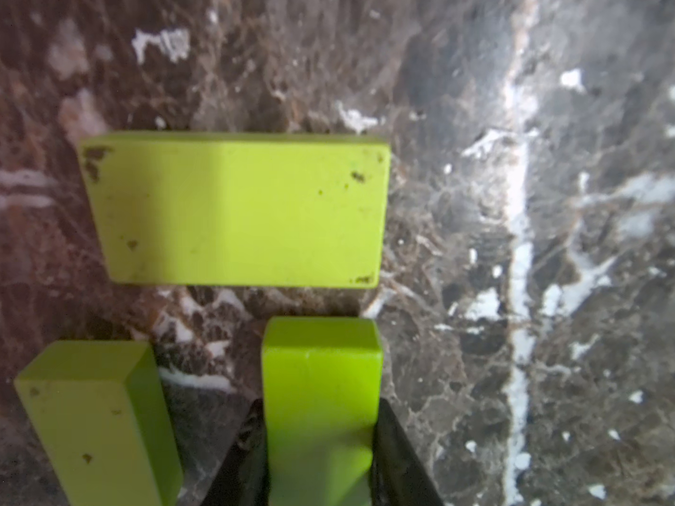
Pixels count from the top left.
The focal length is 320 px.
Say whether the lime green block at (319, 402) is located less than 50 millimetres from the camera that shot this. (Y/N)
Answer: N
What depth does the camera see the wider flat green block at (235, 207) at?
Answer: around 63 millimetres
Looking at this photo, what's the depth of the surface at (672, 496)?
Answer: around 133 millimetres
depth of the surface at (48, 191)
Answer: around 75 millimetres
What's the distance to the surface at (404, 154) from the camera position?
Answer: around 75 millimetres
Find the distance between the surface at (158, 1) and the camera.
Answer: around 60 millimetres
Looking at this photo, what's the depth of the surface at (47, 249)?
Answer: around 82 millimetres
What distance is the surface at (434, 36) from the camera at?
Answer: around 65 millimetres
